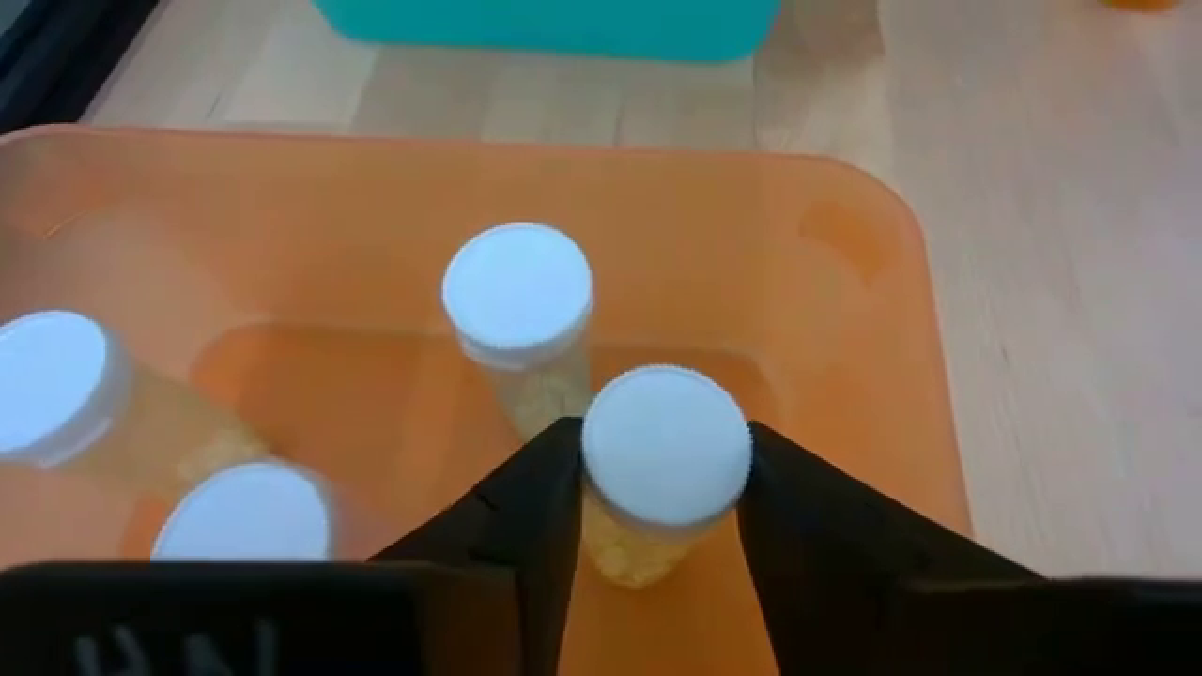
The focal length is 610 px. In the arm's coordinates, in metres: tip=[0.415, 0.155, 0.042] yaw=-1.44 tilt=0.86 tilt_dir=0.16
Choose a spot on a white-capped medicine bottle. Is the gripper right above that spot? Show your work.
White-capped medicine bottle: at (662, 451)
Going straight down, the gripper lands at: (662, 450)
Offset right in the picture ≈ -0.001 m
Offset up in the picture ≈ -0.007 m
Picture right, in the arm's axes = (cos(yaw), sin(yaw)) = (cos(-1.44), sin(-1.44)) = (0.130, -0.991)
Picture up, in the arm's axes = (-sin(yaw), cos(yaw)) = (0.991, 0.130)
Move = offset right × picture right + offset up × picture up = -0.001 × (0.130, -0.991) + (-0.007) × (0.991, 0.130) = (-0.007, 0.000) m
Target = tip + move = (0.415, 0.155) + (-0.007, 0.000) = (0.408, 0.155) m
Length of the move = √((-0.007)² + 0.000²) = 0.007 m
Lined up (within 0.02 m)? 0.007 < 0.02, so yes
